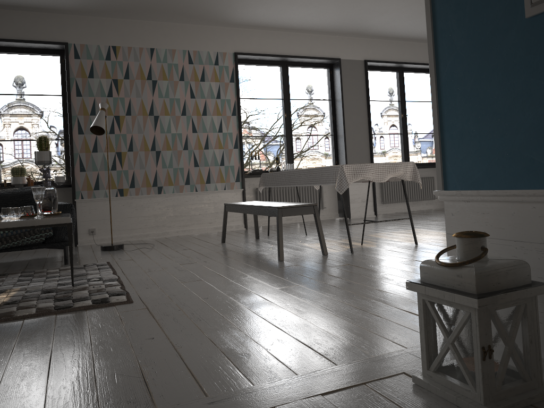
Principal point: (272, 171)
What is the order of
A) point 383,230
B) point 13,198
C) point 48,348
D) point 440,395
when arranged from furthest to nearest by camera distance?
point 383,230 > point 13,198 > point 48,348 > point 440,395

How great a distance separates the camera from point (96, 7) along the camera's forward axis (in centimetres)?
593

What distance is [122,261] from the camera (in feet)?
14.6

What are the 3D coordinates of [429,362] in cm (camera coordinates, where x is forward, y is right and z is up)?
(147, 49, -60)

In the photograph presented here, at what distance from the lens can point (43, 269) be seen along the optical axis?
429cm

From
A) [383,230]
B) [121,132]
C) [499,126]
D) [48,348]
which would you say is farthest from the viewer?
[121,132]

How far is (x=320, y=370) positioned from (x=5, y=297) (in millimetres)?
2355

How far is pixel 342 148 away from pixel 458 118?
19.6 feet

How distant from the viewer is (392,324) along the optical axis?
2095 millimetres

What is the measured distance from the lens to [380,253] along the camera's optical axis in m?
4.04

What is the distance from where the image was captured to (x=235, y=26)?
274 inches

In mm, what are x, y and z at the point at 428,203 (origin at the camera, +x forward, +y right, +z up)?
(8662, 2883, -577)

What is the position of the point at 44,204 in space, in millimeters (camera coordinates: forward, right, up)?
(3710, -1793, -260)

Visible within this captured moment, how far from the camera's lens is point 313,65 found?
774cm

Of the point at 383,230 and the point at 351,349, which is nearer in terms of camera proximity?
the point at 351,349

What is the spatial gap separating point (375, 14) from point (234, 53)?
2134mm

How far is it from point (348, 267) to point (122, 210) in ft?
12.4

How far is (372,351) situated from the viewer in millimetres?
1794

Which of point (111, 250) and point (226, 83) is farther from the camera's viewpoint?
point (226, 83)

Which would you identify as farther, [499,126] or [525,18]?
[499,126]

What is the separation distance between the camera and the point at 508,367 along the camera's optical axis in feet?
4.43

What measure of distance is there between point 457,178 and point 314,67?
20.5ft

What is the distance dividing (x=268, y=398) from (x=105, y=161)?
17.4 feet
